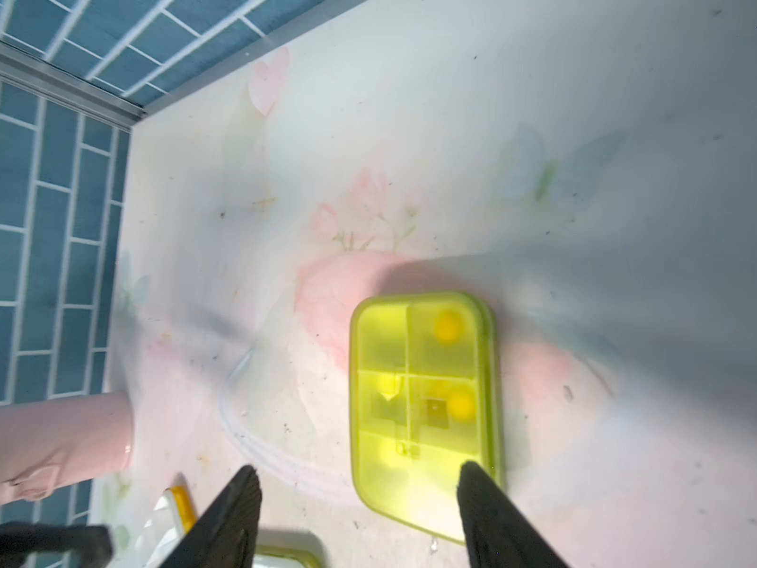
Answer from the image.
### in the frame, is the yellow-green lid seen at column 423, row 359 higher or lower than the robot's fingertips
higher

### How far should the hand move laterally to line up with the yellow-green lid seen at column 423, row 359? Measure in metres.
right 0.032 metres

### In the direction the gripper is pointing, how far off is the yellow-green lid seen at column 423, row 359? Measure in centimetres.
approx. 5.4 centimetres

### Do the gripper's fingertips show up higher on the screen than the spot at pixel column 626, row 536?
yes

